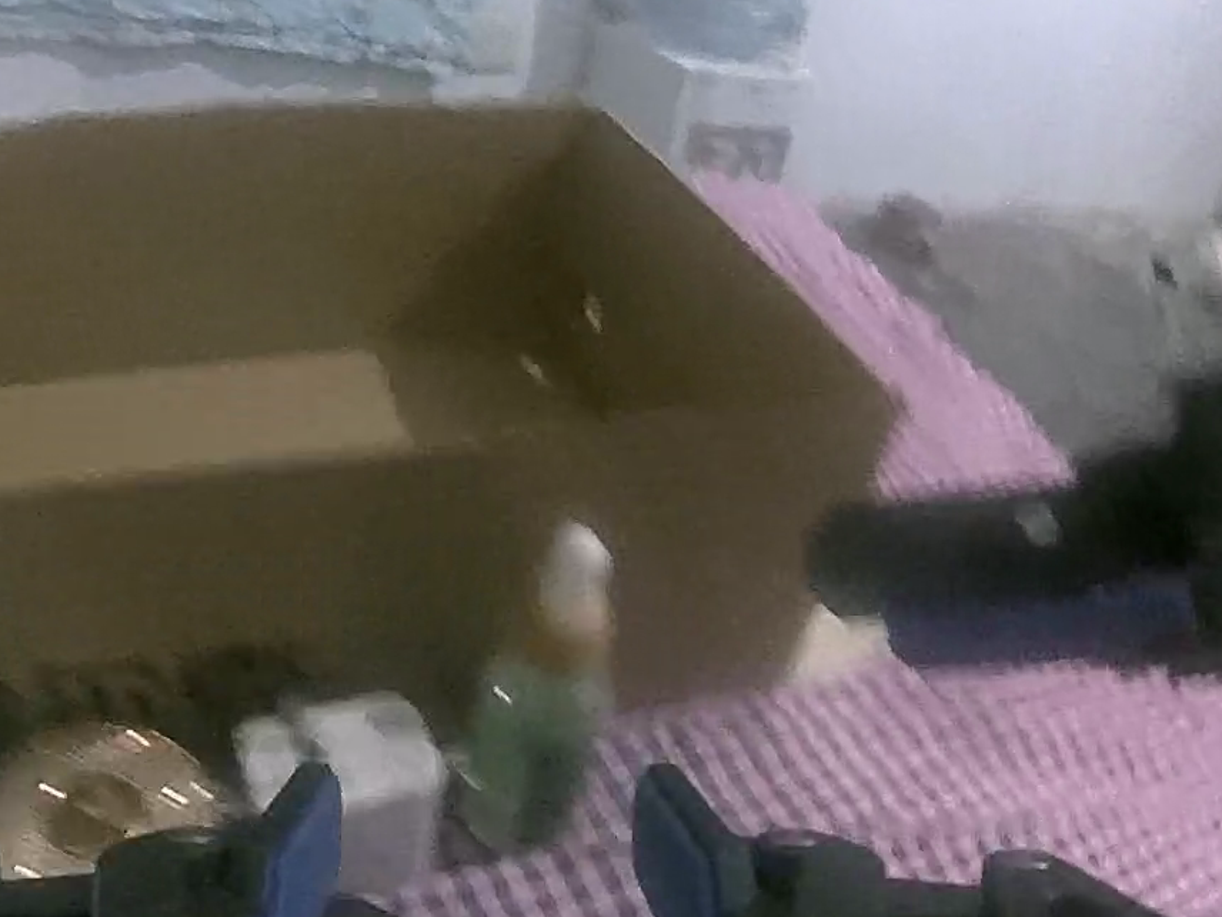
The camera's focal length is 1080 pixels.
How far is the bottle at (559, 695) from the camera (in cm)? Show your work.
True size ≈ 3.0 cm
Endpoints: (485, 670), (606, 712)
Apparent size = √((606 - 485)² + (712 - 670)²) = 128 px
Distance = focal length · true size / apparent size = 1080 · 3.0 / 128 = 25.3 cm
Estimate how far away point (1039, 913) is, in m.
0.08
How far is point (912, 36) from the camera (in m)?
1.67
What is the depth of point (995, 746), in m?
0.33
